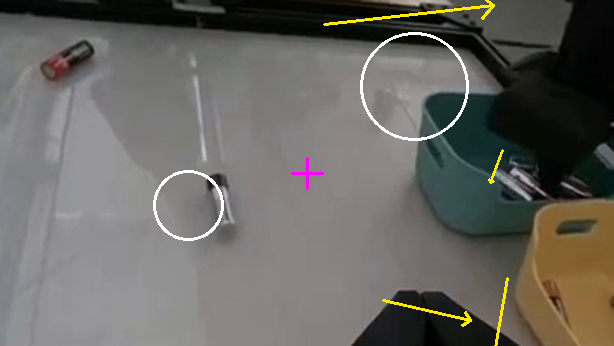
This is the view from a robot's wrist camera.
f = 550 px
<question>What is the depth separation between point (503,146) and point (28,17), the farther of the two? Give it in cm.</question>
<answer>by 9.9 cm</answer>
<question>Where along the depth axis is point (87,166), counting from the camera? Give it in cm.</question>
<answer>About 38.3 cm from the camera.</answer>
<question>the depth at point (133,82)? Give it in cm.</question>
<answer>Its depth is about 47.8 cm.</answer>
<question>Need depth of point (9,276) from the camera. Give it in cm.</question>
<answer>Close to 30.1 cm.</answer>
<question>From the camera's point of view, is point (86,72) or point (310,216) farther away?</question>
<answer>Point (86,72) is deeper.</answer>
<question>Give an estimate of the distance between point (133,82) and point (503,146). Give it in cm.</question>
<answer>The distance is about 31.0 cm.</answer>
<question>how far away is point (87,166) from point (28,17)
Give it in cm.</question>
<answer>I get 23.5 cm.</answer>
